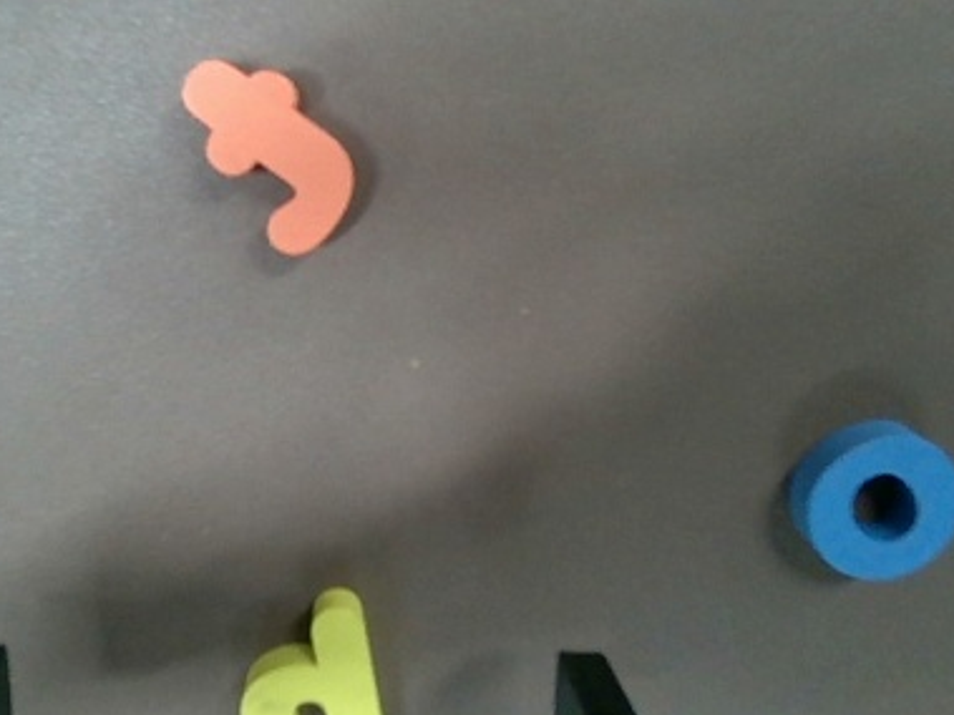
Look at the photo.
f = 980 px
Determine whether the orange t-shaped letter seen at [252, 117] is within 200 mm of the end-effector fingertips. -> Yes
